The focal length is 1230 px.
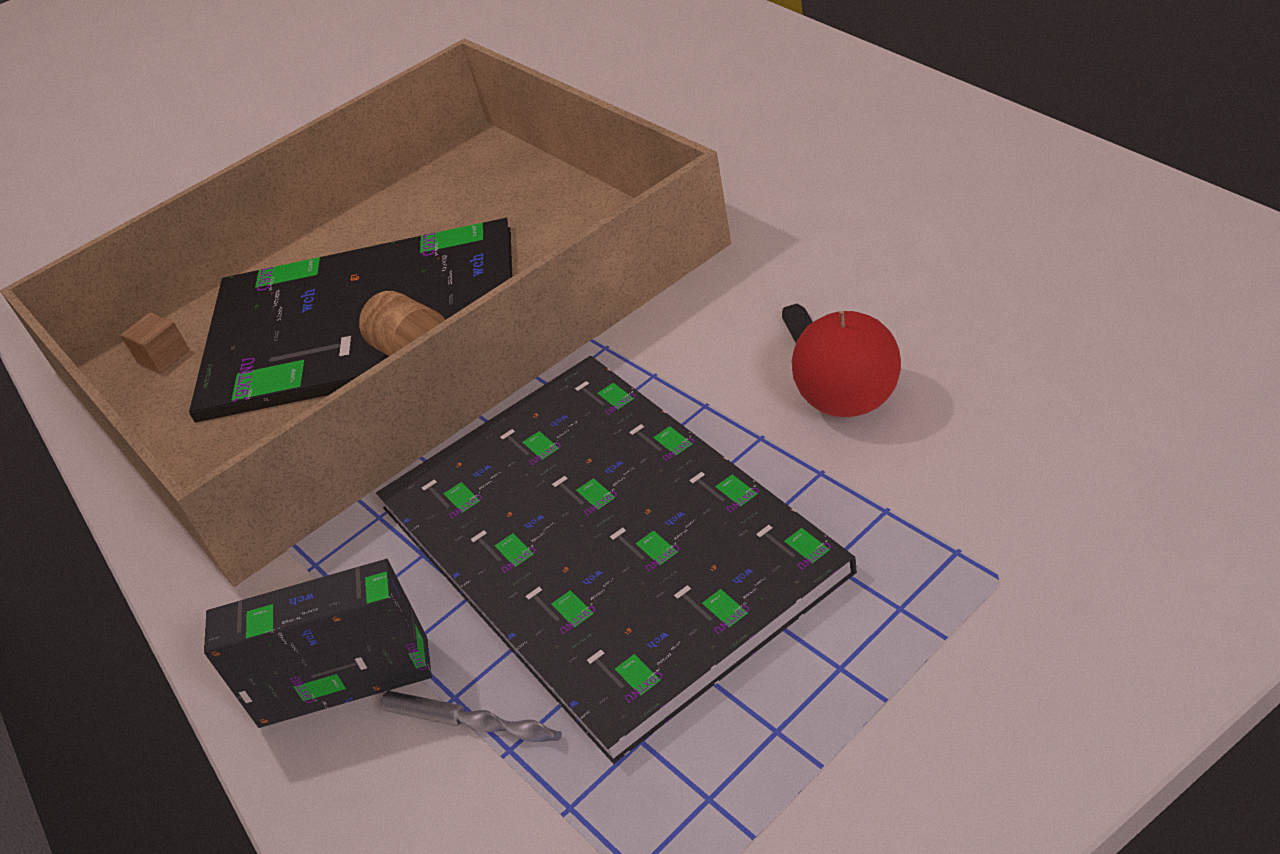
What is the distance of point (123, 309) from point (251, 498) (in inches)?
11.69

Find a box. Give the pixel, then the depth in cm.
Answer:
[318, 643], 60.1 cm

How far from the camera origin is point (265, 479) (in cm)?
69.0

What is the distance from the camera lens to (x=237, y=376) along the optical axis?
0.832 m

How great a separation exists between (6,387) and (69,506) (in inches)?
14.76

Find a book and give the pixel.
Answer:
[613, 550]

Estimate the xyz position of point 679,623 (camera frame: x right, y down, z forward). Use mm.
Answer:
(20, 98, 617)

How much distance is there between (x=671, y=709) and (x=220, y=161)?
0.720 m

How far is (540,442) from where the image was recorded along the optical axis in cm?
72.9

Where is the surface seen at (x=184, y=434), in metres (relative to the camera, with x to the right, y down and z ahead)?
(-0.301, 0.005, 0.814)

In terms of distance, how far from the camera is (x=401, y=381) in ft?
2.370

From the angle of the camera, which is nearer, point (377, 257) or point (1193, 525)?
point (1193, 525)

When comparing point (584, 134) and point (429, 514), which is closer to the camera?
point (429, 514)

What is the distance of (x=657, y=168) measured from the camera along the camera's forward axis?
867mm

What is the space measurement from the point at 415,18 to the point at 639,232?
552mm

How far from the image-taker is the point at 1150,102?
2.046m

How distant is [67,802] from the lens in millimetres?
1435

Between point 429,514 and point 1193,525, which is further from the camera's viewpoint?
point 429,514

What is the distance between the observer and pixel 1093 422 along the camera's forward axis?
0.683 m
